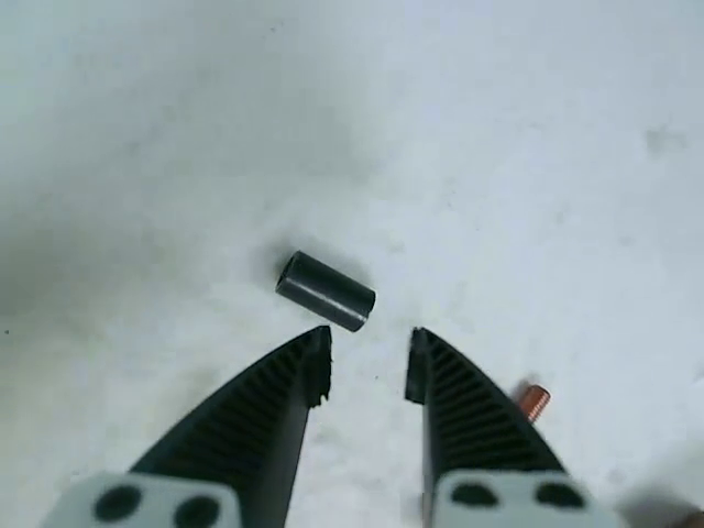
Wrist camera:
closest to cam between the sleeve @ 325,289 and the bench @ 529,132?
the sleeve
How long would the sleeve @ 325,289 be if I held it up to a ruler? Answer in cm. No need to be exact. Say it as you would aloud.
three centimetres
